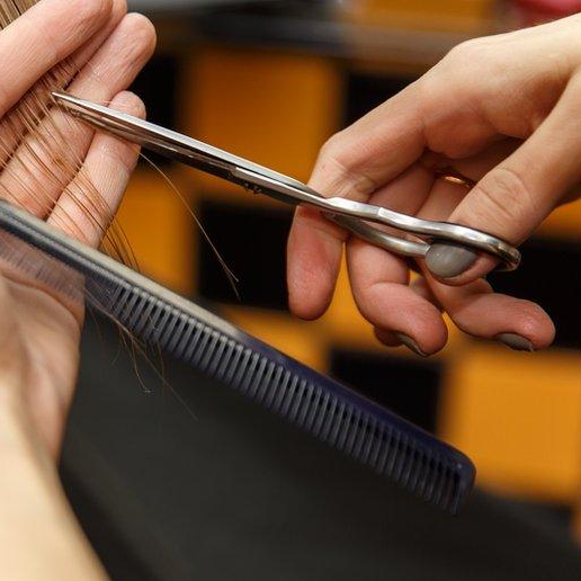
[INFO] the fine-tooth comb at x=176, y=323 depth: 343 mm
